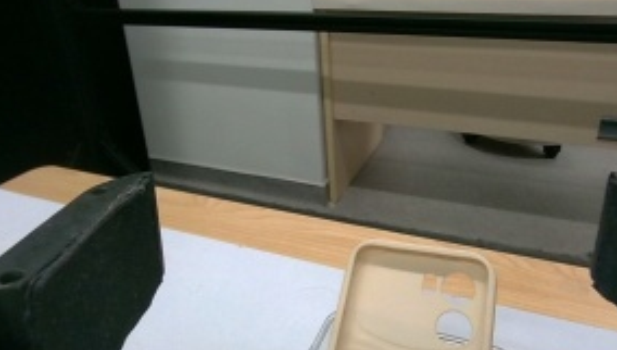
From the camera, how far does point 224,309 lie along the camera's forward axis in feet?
1.250

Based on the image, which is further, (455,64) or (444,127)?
(444,127)

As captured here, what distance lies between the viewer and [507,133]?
4.373 ft

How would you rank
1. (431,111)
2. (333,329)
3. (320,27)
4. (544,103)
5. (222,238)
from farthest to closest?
(431,111), (544,103), (320,27), (222,238), (333,329)

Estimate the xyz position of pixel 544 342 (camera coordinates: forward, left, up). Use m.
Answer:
(0.323, -0.165, -0.117)

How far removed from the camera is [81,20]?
1.420m

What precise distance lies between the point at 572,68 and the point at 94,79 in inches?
55.06

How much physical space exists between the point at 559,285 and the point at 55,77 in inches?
60.29

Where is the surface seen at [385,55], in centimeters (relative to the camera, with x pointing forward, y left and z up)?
(137.2, -22.8, 35.2)

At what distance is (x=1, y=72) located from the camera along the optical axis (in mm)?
1390

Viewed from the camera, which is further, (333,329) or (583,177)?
(583,177)

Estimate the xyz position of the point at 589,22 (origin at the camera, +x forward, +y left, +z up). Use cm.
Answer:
(85.0, -53.1, 28.7)

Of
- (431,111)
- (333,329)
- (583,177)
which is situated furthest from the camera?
(583,177)

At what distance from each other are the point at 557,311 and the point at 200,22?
1.094m

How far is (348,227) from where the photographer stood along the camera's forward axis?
0.505 metres

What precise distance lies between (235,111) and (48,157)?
61.8 centimetres

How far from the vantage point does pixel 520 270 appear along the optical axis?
1.359 ft

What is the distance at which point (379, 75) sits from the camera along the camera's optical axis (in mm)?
1413

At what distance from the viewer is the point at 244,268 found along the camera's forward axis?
0.425 m

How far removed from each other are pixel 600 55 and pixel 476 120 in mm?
356

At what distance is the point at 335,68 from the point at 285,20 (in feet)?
1.272

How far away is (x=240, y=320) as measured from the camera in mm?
369

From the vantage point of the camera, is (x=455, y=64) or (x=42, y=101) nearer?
(x=455, y=64)
